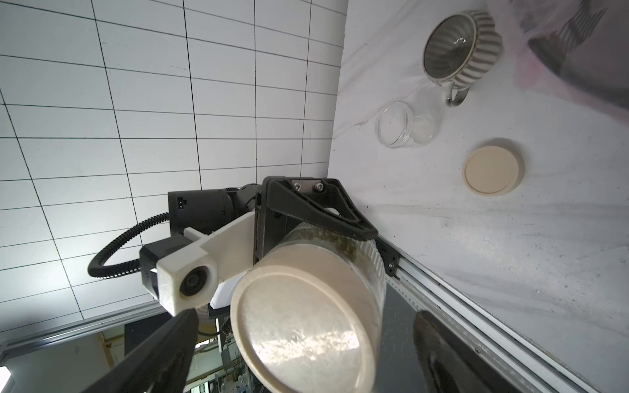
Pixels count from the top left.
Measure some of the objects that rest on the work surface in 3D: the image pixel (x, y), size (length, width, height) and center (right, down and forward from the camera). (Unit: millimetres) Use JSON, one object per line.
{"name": "striped ceramic mug", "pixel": [465, 46], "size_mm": [112, 93, 77], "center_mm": [251, -216, 372]}

